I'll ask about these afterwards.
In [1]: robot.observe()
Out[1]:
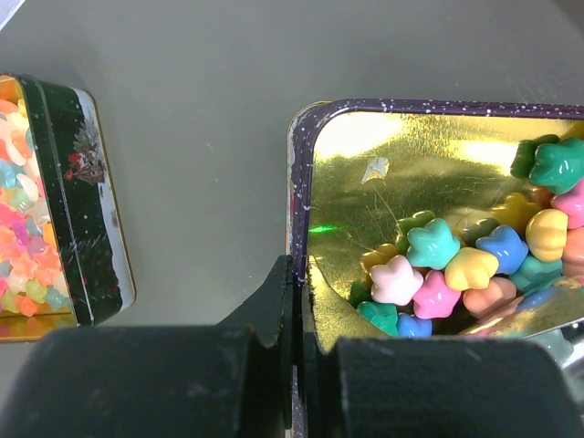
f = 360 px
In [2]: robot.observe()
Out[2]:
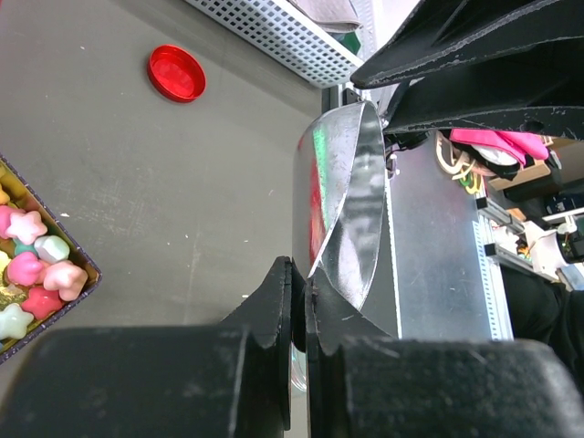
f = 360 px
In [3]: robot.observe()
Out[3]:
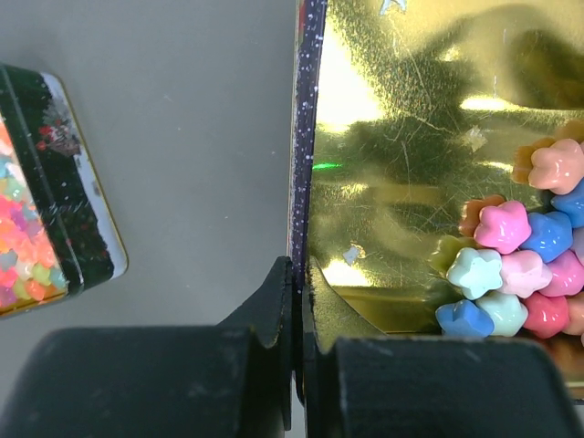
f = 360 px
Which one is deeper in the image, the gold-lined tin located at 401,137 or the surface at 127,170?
The surface at 127,170

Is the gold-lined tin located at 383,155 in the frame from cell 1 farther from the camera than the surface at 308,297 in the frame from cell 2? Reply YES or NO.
YES

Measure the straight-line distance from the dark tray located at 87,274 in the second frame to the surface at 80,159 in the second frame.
Around 116 mm

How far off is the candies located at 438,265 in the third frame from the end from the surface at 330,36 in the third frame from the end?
Around 152 mm

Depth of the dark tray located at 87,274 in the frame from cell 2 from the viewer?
Around 253 mm

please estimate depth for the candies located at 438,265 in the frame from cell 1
Around 158 mm

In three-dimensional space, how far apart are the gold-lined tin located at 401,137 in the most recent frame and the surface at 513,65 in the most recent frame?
Around 62 mm

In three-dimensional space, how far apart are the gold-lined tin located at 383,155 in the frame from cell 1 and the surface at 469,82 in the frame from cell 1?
Around 102 mm

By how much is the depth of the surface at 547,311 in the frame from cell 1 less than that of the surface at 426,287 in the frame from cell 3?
47 mm

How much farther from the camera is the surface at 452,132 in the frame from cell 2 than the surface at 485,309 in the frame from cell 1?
648 mm

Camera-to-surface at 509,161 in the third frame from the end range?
Around 151 mm

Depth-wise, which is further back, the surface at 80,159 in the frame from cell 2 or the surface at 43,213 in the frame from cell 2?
The surface at 80,159 in the frame from cell 2

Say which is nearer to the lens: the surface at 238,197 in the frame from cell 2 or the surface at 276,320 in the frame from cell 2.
The surface at 276,320 in the frame from cell 2

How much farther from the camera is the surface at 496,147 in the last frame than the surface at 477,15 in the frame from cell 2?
24 mm

